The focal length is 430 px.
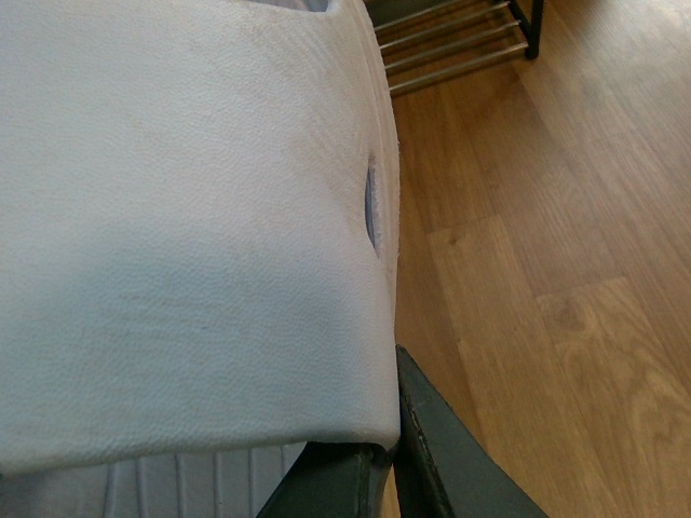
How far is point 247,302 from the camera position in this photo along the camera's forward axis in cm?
5.9

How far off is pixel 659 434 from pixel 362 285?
0.495 meters

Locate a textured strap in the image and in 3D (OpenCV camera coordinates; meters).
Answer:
[185, 216], at (-0.022, -0.007, 0.059)

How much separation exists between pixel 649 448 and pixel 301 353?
0.500 metres

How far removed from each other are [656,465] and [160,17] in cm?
53.2

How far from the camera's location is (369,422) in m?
0.069

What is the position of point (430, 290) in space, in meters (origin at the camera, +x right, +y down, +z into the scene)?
(0.110, 0.035, 0.559)

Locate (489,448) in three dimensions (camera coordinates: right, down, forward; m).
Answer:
(0.155, 0.199, 0.461)

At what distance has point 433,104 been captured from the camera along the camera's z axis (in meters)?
0.694

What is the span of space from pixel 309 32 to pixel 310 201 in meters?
0.031

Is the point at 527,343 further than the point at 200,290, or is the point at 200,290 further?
the point at 527,343

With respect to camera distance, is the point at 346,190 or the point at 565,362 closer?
the point at 346,190

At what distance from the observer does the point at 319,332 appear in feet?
0.211

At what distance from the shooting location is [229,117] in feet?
0.209

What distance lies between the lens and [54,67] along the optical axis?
0.061 metres

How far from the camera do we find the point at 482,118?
65.3 cm

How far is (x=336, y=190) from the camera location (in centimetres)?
7.3

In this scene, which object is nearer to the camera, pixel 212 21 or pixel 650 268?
pixel 212 21
